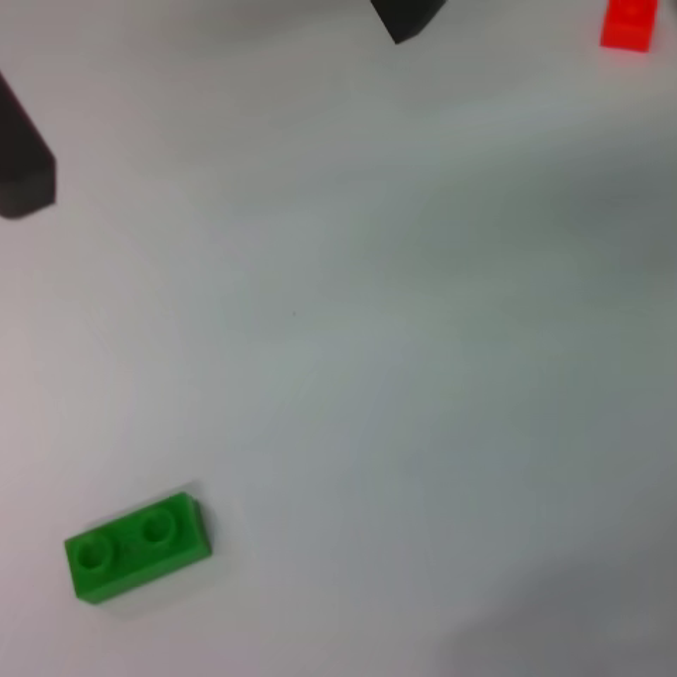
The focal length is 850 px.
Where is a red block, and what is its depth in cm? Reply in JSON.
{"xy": [629, 21], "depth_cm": 26.5}
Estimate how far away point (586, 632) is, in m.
0.197
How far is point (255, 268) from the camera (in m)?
0.245
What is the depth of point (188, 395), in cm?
22.9
